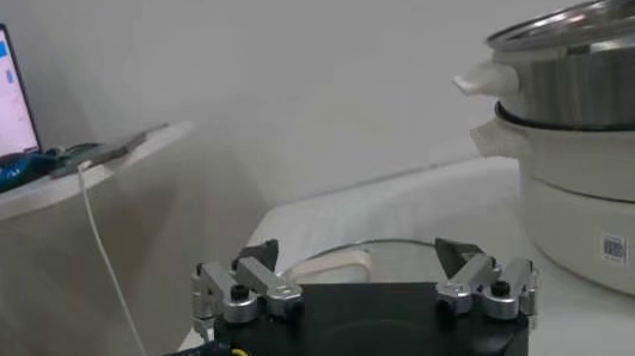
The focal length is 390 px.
camera to the handle at <492, 79> distance pls
Round it.
=> about 34 cm
What distance is there between the small square code sticker at <614, 243> and the handle at <492, 79>? Round it.
=> about 16 cm
Give me the range from the camera to the small square code sticker at <614, 243>. Round it.
=> about 29 cm
Along whichever side is longest, how long is the handle at <492, 79>? Round it.
=> about 6 cm
